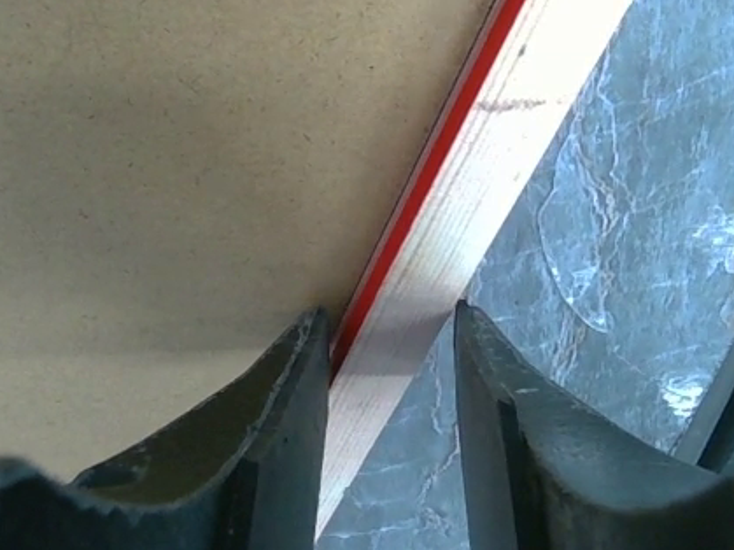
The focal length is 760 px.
### How far off is the spot at pixel (x=27, y=328) from whoever took this picture in inches? Reply in plain English.
The distance from the camera to the spot at pixel (x=27, y=328) is 5.8 inches.

### camera to the spot at pixel (x=540, y=223) distance pls
Use inches. Reply in plain English.
Along the camera's viewing axis, the spot at pixel (x=540, y=223) is 6.1 inches out.

### Distance from camera to the spot at pixel (x=566, y=356): does it exceed 10 inches? Yes or no?
No.

### Ranking the spot at pixel (x=261, y=361) and the spot at pixel (x=46, y=331) by distance from the camera, which comes out farther? Reply in plain English.
Measured from the camera, the farther of the spot at pixel (x=261, y=361) and the spot at pixel (x=46, y=331) is the spot at pixel (x=46, y=331).

### The spot at pixel (x=340, y=361) to the spot at pixel (x=566, y=356), how far in inches? Reply in plain English.
The spot at pixel (x=566, y=356) lies at a distance from the spot at pixel (x=340, y=361) of about 2.4 inches.

### Depth estimate for the spot at pixel (x=67, y=437), please. Use inches. Reply in plain English.
The estimated depth of the spot at pixel (x=67, y=437) from the camera is 6.6 inches.

### what depth is the spot at pixel (x=340, y=361) at
Use inches. Reply in plain English.
The camera sees the spot at pixel (x=340, y=361) at a depth of 6.1 inches.

### How much is the distance from the spot at pixel (x=261, y=361) to the spot at pixel (x=46, y=331) in inches? Reply in plain English.
The spot at pixel (x=46, y=331) lies at a distance from the spot at pixel (x=261, y=361) of about 2.3 inches.

